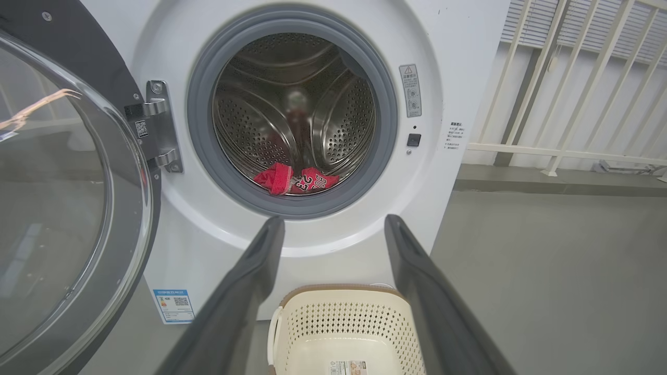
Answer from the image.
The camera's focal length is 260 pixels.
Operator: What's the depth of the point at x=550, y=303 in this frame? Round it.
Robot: 0.76 m
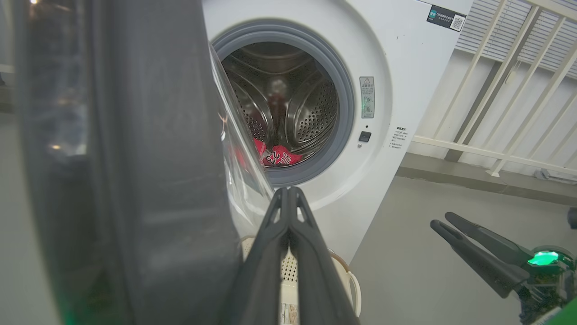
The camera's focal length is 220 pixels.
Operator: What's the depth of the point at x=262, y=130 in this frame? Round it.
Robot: 0.84 m
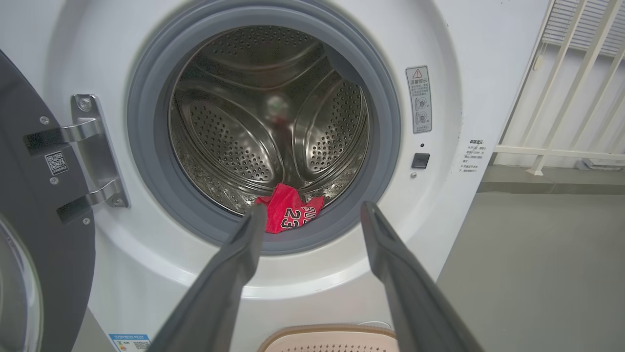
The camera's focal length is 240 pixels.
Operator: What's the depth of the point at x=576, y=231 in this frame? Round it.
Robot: 1.07 m
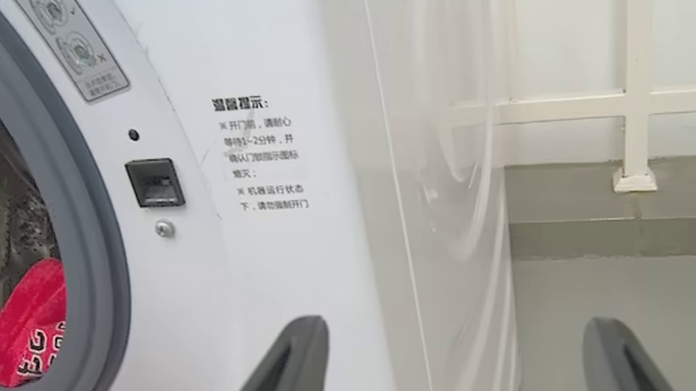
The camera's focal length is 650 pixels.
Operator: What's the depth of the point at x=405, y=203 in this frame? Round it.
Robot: 0.32 m
